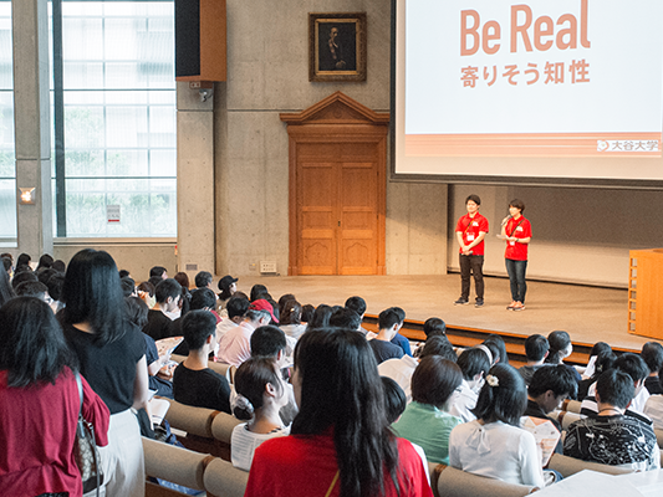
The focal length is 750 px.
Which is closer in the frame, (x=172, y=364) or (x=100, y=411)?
(x=100, y=411)

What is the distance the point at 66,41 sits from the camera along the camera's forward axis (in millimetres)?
12455

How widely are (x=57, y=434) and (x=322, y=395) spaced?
3.43 ft

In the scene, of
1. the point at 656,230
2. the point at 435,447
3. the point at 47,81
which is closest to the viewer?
the point at 435,447

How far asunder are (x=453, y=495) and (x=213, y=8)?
9472mm

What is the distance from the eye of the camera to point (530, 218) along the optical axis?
11103 mm

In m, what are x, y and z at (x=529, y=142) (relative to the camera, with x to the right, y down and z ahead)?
(2.28, -1.23, 8.66)

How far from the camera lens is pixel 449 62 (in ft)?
30.3

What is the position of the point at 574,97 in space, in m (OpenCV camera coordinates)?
(2.66, -1.66, 8.23)

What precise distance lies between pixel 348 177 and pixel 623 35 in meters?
4.72

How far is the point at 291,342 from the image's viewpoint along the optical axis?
4.94 metres

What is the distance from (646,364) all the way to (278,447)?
3.51 meters

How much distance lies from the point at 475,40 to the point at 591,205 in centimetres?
314

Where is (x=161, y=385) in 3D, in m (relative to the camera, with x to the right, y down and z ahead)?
(-0.97, 0.78, 4.28)

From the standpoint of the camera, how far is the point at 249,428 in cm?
270

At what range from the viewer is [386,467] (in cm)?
145

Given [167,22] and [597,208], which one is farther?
[167,22]

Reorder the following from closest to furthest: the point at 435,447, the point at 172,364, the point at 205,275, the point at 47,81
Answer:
the point at 435,447, the point at 172,364, the point at 205,275, the point at 47,81

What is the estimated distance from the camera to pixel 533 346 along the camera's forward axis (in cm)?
470

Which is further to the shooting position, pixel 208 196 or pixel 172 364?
pixel 208 196

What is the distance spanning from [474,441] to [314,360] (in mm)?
1500

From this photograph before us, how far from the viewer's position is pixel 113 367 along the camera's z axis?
2513 mm

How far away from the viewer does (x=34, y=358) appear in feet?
6.74
